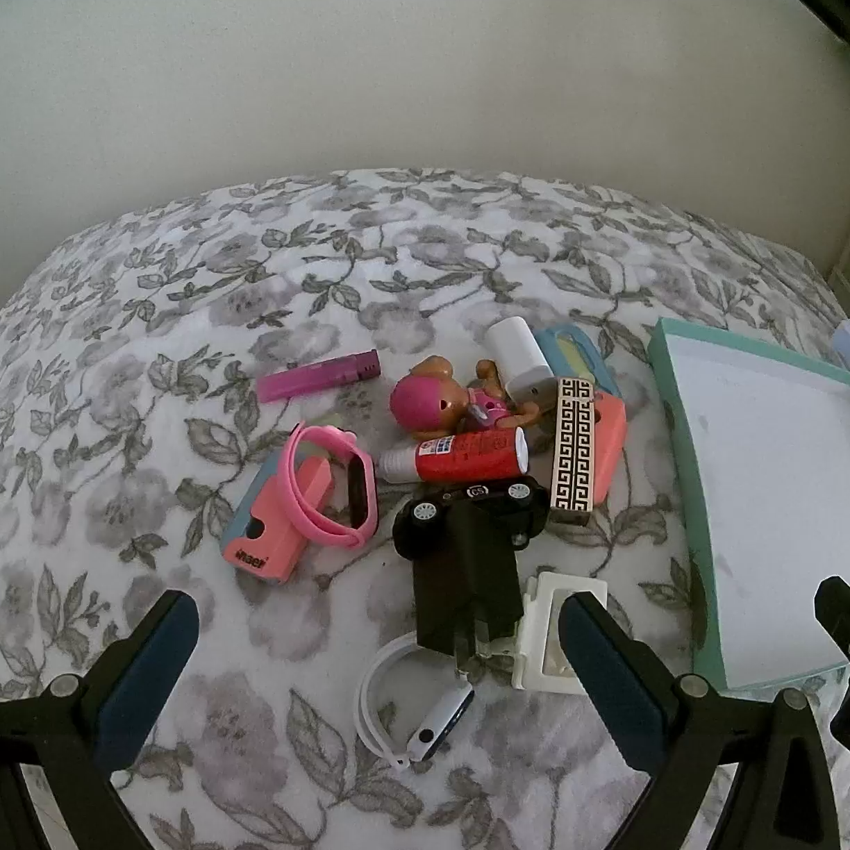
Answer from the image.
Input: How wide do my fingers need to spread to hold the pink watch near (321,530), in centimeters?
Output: 4.9 cm wide.
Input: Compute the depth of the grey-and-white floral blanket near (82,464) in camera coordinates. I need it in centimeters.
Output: Maybe 27.1 cm.
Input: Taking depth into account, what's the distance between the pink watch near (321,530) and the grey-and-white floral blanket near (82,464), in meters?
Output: Approximately 0.216 m.
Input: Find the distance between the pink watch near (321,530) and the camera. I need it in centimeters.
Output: I'd estimate 19.3 cm.
